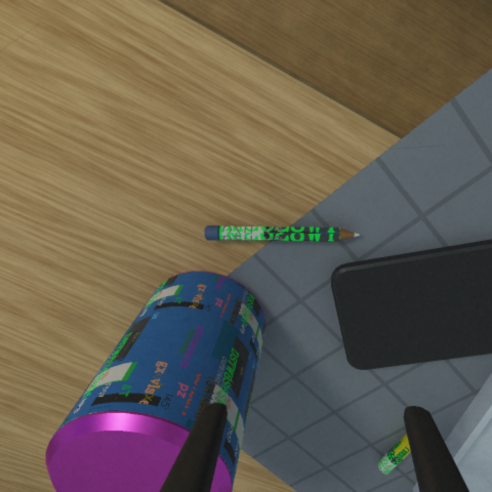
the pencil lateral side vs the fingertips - left
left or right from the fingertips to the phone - right
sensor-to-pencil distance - 216 millimetres
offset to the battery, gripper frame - 60 millimetres to the right / 181 millimetres down / 112 millimetres forward
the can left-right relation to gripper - left
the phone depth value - 228 millimetres
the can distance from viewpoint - 154 millimetres
